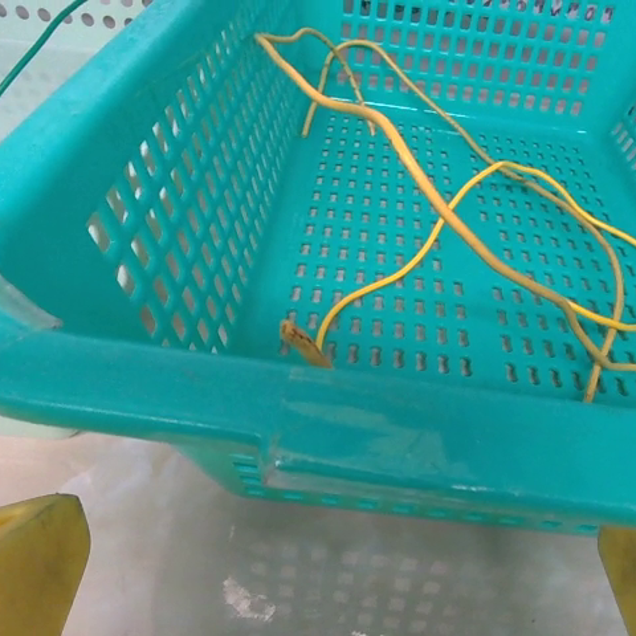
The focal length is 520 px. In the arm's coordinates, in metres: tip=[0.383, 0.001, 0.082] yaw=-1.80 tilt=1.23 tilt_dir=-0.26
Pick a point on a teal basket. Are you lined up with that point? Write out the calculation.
Teal basket: pixel (317, 398)
Spot straight below the gripper: (347, 520)
Error right in the picture ≈ -0.006 m
Error up in the picture ≈ 0.001 m
Picture right, in the arm's axes = (cos(yaw), sin(yaw)) = (cos(-1.80), sin(-1.80)) = (-0.227, -0.974)
Picture up, in the arm's axes = (-sin(yaw), cos(yaw)) = (0.974, -0.227)
Move = error right × picture right + error up × picture up = -0.006 × (-0.227, -0.974) + 0.001 × (0.974, -0.227) = (0.002, 0.006) m
New position = tip + move = (0.383, 0.001) + (0.002, 0.006) = (0.385, 0.007) m
Distance to move = √(0.002² + 0.006²) = 0.006 m
Lined up (within 0.02 m)? 0.006 < 0.02, so yes
